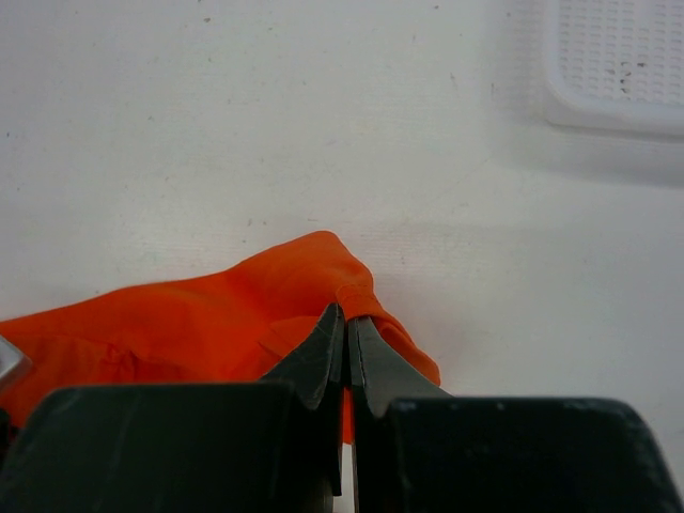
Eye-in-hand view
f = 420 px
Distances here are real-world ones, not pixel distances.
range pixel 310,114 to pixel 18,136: 31.8 cm
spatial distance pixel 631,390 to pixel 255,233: 38.5 cm
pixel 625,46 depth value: 42.2 cm
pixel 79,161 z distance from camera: 44.1 cm
